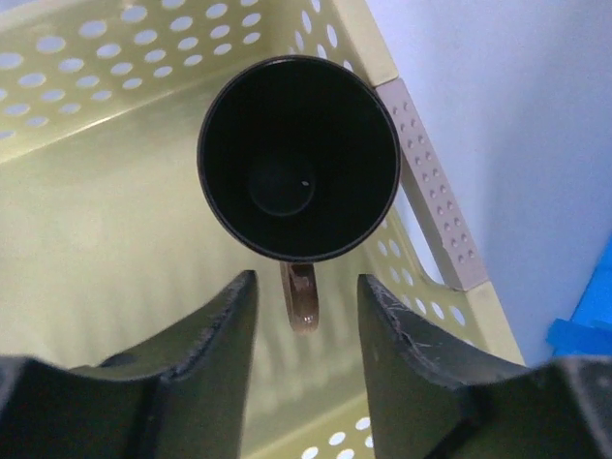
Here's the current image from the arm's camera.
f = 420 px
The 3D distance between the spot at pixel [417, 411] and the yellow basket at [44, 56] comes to 0.162 m.
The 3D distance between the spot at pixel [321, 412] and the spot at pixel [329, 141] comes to 0.142 m.
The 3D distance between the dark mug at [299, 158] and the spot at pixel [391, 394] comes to 0.138 m.
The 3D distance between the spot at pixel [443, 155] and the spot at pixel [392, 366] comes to 0.179 m.
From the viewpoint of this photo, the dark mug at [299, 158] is 0.198 m away.
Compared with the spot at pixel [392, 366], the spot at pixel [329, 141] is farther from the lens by 0.092 m.
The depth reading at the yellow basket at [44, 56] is 0.145 m.
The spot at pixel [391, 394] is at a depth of 0.079 m.
